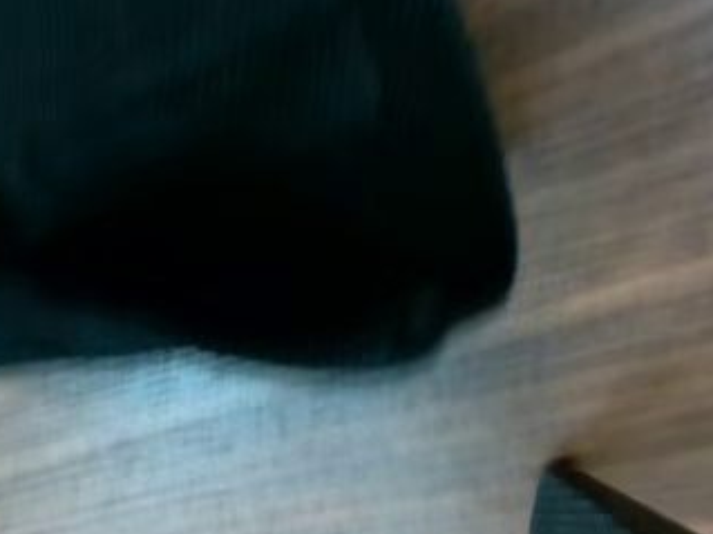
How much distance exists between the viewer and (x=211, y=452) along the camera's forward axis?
107 mm

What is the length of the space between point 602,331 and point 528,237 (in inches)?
0.60

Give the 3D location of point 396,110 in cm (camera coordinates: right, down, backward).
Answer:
(0.3, -1.5, -6.9)

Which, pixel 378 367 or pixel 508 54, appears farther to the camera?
pixel 378 367

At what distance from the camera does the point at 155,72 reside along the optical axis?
70mm

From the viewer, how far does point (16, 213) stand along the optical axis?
0.082 m

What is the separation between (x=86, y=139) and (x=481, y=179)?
0.041 m

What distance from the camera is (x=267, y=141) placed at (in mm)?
72

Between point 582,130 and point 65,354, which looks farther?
point 65,354

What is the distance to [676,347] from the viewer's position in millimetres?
84

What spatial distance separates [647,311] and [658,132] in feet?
0.071

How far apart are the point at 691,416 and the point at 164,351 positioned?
63mm

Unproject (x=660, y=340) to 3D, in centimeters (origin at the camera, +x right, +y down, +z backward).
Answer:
(3.1, 0.8, -8.3)

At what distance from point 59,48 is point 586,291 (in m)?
0.059

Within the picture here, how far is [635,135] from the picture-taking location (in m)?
0.067

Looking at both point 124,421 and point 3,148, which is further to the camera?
point 124,421

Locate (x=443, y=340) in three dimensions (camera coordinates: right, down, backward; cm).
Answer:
(0.9, 0.8, -8.7)

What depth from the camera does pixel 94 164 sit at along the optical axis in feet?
0.251

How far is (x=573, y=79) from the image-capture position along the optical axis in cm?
6.4

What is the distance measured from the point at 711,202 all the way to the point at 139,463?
0.084m

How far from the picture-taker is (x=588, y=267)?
0.252 ft
